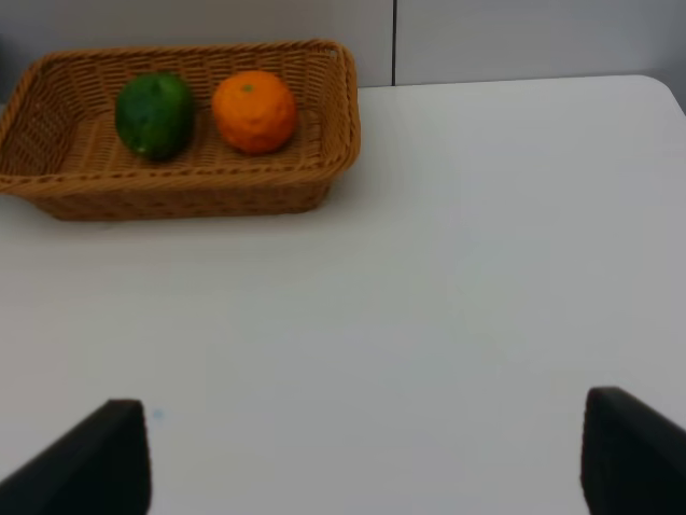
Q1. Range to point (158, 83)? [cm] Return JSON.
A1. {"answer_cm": 55.8}

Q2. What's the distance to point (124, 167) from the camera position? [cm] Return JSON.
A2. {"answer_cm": 59.0}

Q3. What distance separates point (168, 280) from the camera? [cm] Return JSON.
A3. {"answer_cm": 50.9}

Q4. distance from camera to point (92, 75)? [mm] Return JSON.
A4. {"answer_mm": 630}

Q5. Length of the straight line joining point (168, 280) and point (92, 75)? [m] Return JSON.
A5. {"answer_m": 0.250}

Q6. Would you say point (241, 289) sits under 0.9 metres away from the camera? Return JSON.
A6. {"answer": true}

